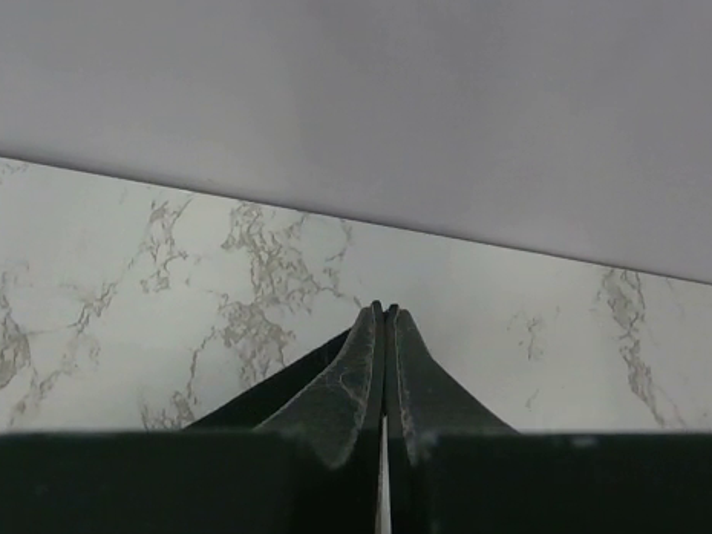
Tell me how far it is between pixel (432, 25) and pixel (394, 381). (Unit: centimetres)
The distance separating pixel (432, 25) and pixel (394, 381) is roughly 9.4 centimetres.
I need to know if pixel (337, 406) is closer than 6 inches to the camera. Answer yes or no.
Yes
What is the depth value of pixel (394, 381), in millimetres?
Pixel (394, 381) has a depth from the camera of 97 millimetres.
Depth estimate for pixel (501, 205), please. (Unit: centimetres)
Seen from the camera, pixel (501, 205) lies at a depth of 23.7 centimetres.
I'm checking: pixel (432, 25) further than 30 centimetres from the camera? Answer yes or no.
No
